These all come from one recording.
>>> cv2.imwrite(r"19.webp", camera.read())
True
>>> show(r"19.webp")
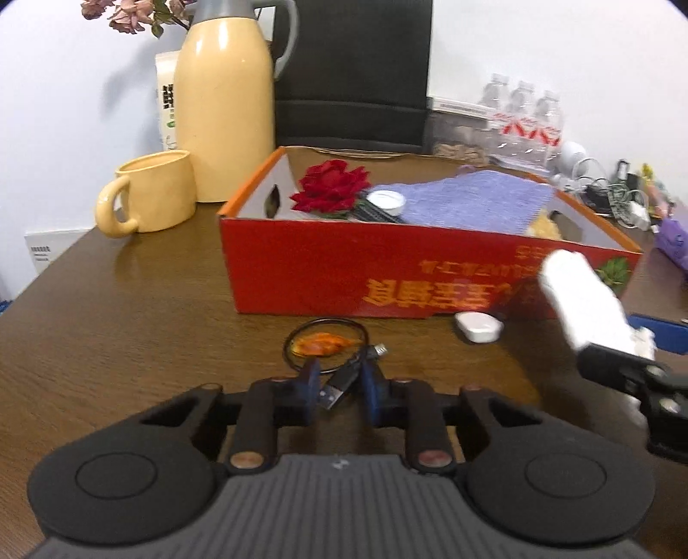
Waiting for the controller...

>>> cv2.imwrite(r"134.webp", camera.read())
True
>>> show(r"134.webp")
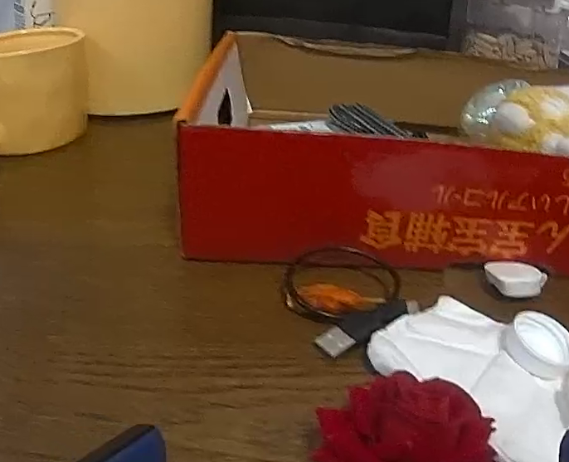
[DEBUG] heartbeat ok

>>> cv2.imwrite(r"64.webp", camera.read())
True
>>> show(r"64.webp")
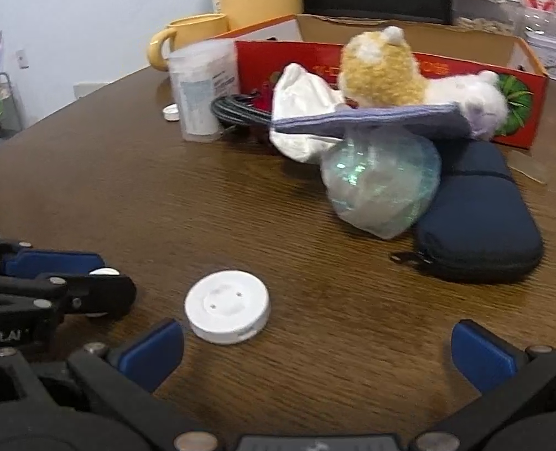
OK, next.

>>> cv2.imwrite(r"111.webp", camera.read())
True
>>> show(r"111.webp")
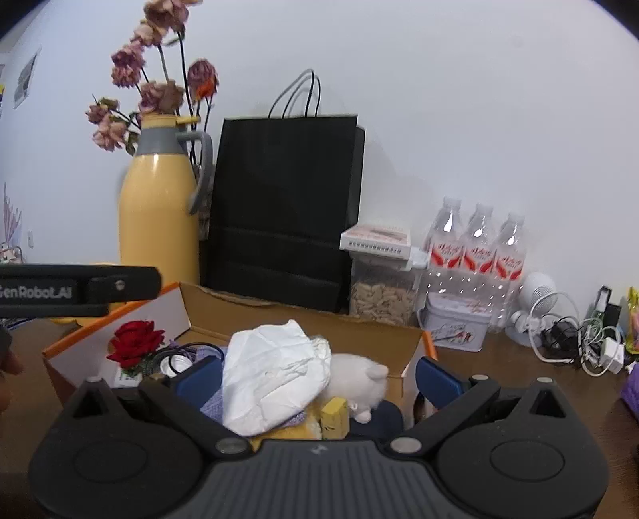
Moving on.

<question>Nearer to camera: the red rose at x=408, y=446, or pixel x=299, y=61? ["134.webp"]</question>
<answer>red rose at x=408, y=446</answer>
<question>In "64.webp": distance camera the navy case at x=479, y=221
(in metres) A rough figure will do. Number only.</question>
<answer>0.20</answer>
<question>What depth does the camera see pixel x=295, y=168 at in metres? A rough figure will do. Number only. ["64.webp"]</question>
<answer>0.31</answer>
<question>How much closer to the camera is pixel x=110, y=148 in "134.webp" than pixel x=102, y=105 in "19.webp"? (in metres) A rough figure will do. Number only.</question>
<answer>0.07</answer>
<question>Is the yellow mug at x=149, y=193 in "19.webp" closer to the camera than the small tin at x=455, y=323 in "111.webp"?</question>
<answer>Yes.</answer>
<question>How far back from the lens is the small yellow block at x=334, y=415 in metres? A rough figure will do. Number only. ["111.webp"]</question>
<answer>0.19</answer>
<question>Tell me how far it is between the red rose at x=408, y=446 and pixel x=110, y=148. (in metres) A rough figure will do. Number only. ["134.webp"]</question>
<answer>0.34</answer>
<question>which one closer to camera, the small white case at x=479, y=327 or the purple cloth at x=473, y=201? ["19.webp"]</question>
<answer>small white case</answer>
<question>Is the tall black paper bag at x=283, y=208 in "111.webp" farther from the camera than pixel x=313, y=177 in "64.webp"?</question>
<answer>Yes.</answer>
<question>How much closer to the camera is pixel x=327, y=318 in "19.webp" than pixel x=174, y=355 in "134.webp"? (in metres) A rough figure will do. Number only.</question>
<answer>0.04</answer>
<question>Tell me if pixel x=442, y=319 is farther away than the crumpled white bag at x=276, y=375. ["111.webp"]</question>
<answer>Yes.</answer>
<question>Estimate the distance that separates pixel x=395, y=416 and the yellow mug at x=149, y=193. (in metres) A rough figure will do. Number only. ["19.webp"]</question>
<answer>0.34</answer>
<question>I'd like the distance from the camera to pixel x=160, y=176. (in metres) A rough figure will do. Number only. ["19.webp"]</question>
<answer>0.29</answer>
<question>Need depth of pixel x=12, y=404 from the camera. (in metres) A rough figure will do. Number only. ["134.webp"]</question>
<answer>0.21</answer>
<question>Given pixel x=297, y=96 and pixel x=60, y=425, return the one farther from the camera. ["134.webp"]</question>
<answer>pixel x=297, y=96</answer>
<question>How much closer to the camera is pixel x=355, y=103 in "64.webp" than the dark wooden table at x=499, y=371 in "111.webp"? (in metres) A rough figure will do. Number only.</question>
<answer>0.07</answer>
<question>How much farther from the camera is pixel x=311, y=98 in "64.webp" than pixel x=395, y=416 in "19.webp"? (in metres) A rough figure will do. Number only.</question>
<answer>0.22</answer>
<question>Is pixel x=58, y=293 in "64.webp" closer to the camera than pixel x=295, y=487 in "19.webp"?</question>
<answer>No.</answer>
